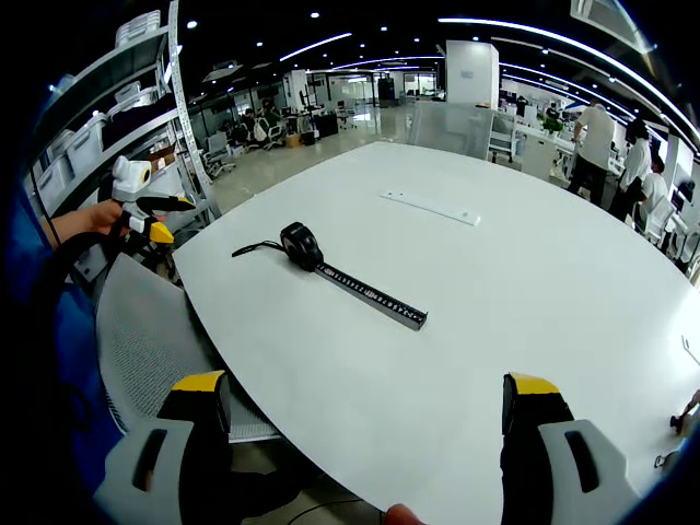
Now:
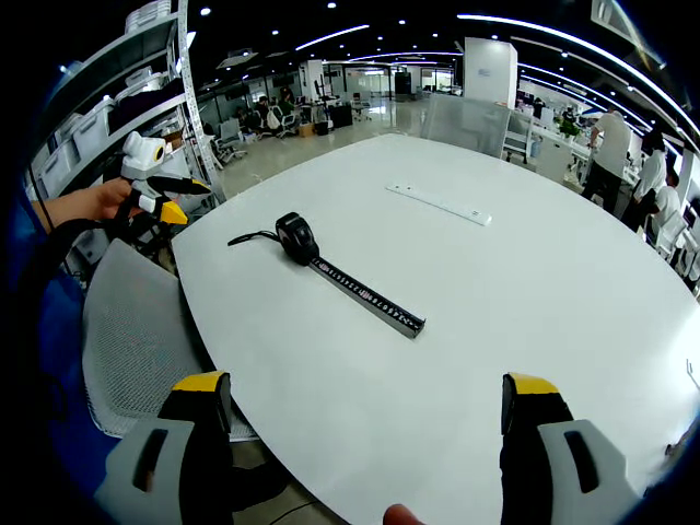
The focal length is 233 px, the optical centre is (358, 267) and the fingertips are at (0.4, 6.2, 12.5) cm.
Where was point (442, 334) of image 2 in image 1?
[443, 330]
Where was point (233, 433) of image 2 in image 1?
[242, 433]
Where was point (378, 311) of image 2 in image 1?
[384, 308]
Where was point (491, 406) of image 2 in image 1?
[492, 401]
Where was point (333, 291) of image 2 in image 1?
[338, 293]
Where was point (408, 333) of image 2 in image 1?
[412, 326]
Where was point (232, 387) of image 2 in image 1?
[248, 390]
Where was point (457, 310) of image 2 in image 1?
[455, 304]
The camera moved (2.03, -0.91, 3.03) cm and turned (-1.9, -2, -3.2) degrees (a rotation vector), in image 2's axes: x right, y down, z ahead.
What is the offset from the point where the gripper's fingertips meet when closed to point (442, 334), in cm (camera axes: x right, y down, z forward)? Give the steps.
In image 1: (443, 330)
Lens distortion: small
With the camera's turn undone = (443, 330) rotated by (1.9, 2, 3.2) degrees = (448, 327)
Disparity in y = 327 − 334 = -7 px, too small to triangulate
Depth by eye ≈ 30.7 cm
Right of the camera ≈ 11.9 cm
Down from the camera ≈ 9.4 cm
From the fingertips = (right, down, depth) − fingertips = (11.9, 9.4, 30.7) − (0.4, 6.2, 12.5) = (11.5, 3.2, 18.2) cm
If I closed now, would that point be between the fingertips? no
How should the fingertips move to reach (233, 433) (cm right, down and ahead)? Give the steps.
In image 1: (242, 433)
Lens distortion: too large to triangulate
Depth by eye ≈ 20.4 cm
Right of the camera ≈ -15.7 cm
Down from the camera ≈ 20.8 cm
From the fingertips = (right, down, depth) − fingertips = (-15.7, 20.8, 20.4) − (0.4, 6.2, 12.5) = (-16.1, 14.6, 7.9) cm
If I closed now, would that point be between the fingertips? no
